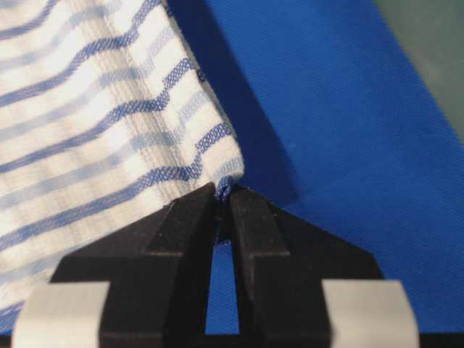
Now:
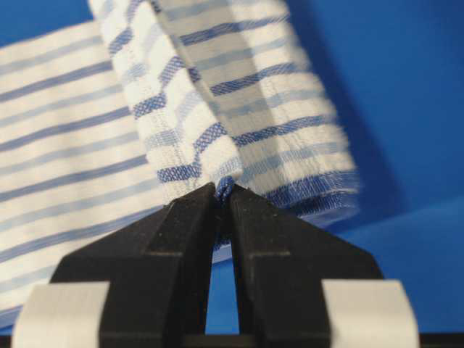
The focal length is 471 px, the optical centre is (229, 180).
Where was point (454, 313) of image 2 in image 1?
out of view
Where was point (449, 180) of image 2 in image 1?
hidden
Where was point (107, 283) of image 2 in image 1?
on the gripper
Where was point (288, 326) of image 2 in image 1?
on the gripper
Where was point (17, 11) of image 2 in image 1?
out of view
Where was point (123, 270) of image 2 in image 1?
on the gripper
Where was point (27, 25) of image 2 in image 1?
out of view
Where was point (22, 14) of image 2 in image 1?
out of view
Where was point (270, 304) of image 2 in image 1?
on the gripper
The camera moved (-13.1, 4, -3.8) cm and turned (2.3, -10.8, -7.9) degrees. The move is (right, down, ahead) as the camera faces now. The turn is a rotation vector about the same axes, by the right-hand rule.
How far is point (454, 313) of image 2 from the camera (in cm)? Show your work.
In image 1: out of view, so can't triangulate
Estimated depth ≈ 20.3 cm
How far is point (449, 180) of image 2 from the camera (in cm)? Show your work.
In image 1: hidden, so can't triangulate
Estimated depth ≈ 21.9 cm
